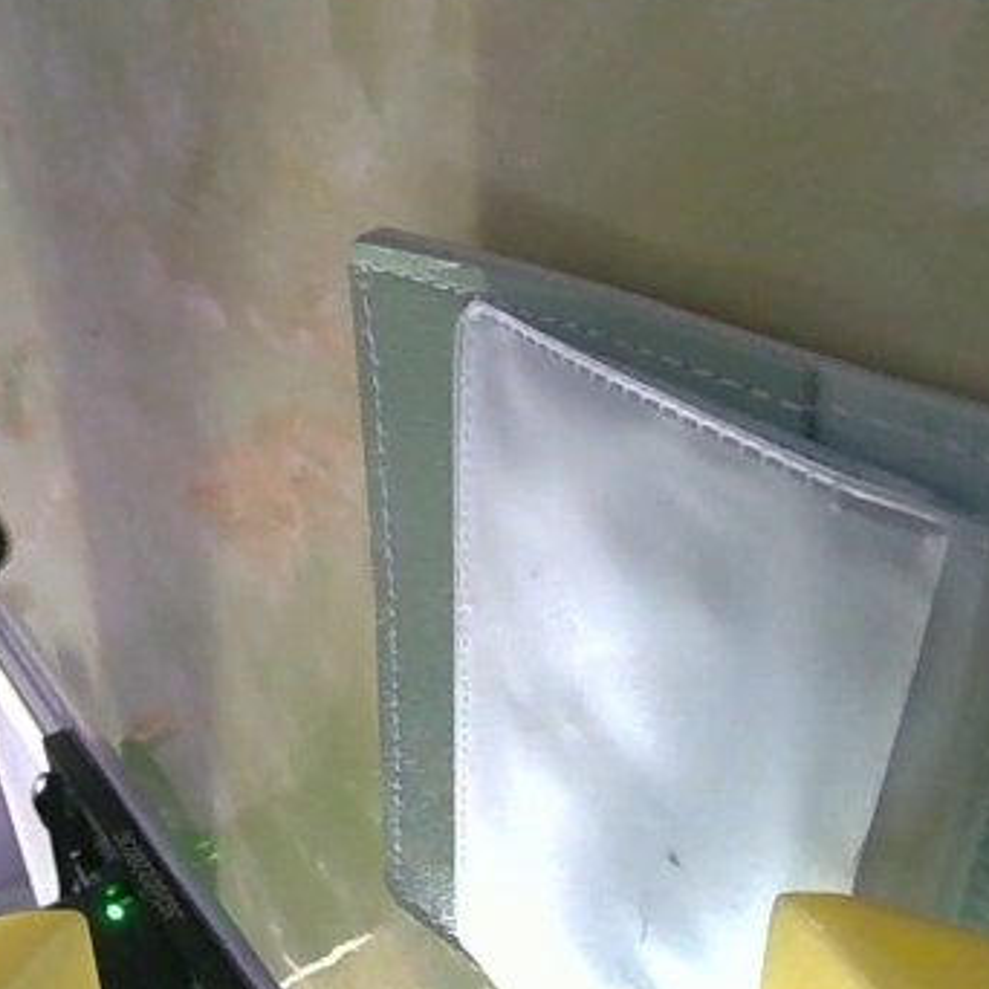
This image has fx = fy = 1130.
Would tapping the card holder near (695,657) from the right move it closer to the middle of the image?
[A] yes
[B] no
A
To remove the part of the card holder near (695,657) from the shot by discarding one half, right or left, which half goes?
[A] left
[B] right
B
